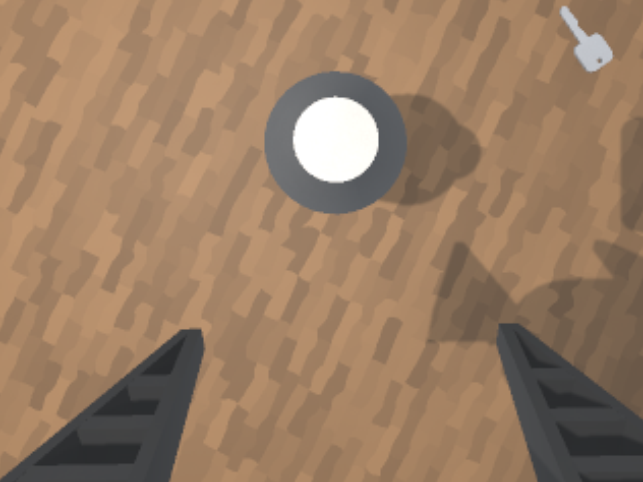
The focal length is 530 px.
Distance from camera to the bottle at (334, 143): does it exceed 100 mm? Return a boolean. true
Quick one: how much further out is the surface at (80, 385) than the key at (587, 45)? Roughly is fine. ~57 mm
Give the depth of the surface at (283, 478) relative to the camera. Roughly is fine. ~436 mm
